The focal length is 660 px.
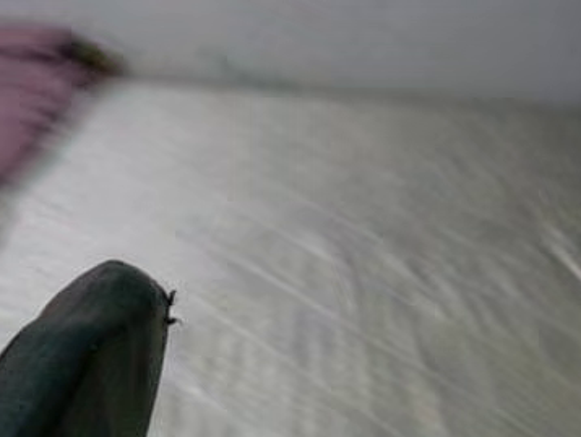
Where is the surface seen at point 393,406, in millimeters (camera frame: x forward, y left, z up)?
(622, -99, -181)

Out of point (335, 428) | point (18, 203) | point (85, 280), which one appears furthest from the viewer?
point (18, 203)

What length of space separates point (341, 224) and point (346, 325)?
228 millimetres

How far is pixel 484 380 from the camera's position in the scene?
66.4 centimetres

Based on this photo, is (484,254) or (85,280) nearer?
(85,280)

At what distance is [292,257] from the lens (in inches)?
33.42

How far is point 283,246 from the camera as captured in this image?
0.87 meters

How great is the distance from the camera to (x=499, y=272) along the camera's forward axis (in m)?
0.85

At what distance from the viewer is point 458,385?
2.145 feet

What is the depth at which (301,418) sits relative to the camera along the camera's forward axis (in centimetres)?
60.3

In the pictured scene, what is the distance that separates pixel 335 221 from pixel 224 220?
0.15m

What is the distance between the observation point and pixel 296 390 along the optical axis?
63.6 centimetres

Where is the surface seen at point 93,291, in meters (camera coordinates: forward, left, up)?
(0.085, 0.025, -0.009)

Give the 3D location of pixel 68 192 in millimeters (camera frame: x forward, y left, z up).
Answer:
(967, 312, 35)

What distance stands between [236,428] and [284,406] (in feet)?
0.17

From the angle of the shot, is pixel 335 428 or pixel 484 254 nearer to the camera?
pixel 335 428

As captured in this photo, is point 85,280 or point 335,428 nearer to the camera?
point 85,280

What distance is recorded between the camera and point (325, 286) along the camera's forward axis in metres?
0.80

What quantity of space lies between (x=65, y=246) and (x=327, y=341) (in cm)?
35.9

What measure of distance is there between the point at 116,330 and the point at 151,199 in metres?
0.90

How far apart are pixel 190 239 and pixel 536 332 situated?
1.457 ft

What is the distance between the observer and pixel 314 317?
0.74 meters

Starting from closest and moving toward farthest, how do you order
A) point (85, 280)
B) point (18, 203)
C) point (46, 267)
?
1. point (85, 280)
2. point (46, 267)
3. point (18, 203)
